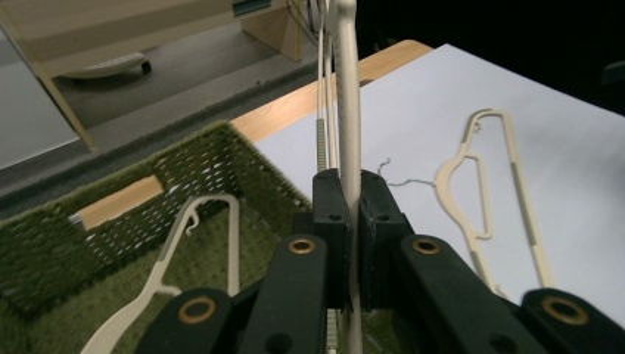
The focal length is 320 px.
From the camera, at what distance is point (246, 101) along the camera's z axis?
1.600 meters

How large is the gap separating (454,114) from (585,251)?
0.284 meters

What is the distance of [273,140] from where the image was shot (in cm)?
51.0

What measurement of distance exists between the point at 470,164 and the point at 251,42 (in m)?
1.860

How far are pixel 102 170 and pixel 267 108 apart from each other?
100.8 centimetres

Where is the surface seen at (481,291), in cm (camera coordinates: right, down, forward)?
(3.1, 2.1, 5.8)

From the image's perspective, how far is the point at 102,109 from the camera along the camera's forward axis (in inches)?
59.93

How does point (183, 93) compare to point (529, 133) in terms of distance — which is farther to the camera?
point (183, 93)

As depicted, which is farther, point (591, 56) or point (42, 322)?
point (591, 56)

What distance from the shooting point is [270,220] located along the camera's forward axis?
37.7cm

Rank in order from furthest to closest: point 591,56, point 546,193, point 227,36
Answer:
1. point 227,36
2. point 591,56
3. point 546,193

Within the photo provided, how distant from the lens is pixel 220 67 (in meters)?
1.813

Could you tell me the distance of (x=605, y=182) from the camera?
46.5cm

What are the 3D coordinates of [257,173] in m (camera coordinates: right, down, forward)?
(-0.059, -0.004, 0.339)

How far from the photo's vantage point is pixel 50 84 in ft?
3.762

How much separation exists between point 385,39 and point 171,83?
3.709ft

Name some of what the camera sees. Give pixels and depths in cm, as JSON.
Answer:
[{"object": "basket", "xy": [243, 164], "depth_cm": 35.7}]

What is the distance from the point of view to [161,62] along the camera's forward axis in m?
1.829
